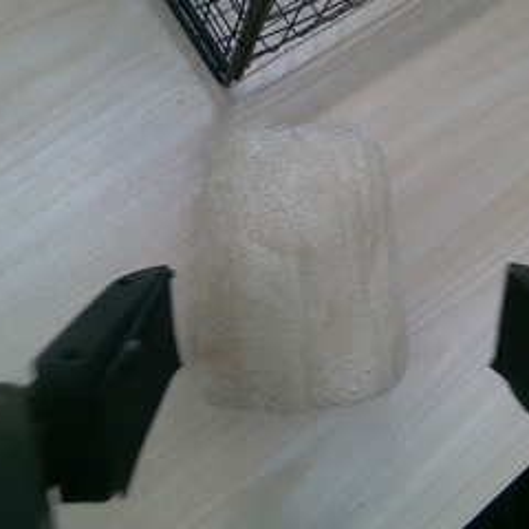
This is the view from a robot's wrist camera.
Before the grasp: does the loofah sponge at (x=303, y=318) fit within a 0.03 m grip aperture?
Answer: No
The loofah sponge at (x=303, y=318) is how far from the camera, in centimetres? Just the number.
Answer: 12.6
